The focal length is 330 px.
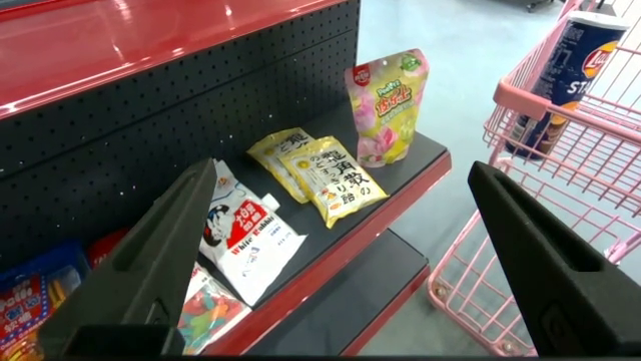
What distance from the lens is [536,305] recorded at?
0.284 feet

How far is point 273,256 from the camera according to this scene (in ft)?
1.674

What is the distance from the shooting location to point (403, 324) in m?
0.935

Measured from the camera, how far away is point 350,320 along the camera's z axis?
2.763 ft

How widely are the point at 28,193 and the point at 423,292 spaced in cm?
95.8

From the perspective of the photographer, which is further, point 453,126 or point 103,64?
point 453,126

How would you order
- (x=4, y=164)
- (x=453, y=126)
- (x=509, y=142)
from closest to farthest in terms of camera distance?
(x=4, y=164), (x=509, y=142), (x=453, y=126)

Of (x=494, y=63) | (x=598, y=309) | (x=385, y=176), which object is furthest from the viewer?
(x=494, y=63)

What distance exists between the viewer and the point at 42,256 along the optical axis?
501 mm

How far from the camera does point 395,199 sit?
611 mm

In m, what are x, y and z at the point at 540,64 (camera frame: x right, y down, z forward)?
(0.374, -0.210, 0.543)

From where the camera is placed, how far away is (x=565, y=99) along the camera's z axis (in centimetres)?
45.6

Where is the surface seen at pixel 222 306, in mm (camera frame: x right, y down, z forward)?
(-138, 168, 461)

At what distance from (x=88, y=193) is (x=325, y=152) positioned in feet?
1.355

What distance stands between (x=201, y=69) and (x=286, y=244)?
32.4cm

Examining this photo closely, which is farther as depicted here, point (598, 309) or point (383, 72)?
point (383, 72)

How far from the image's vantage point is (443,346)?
902mm

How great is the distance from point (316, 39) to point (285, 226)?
397mm

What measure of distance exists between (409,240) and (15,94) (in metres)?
1.075

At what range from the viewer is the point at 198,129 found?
0.597 meters

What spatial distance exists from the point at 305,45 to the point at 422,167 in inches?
13.51

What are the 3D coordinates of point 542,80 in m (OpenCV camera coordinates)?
(0.324, -0.157, 0.467)

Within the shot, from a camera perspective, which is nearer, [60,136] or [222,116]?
[60,136]
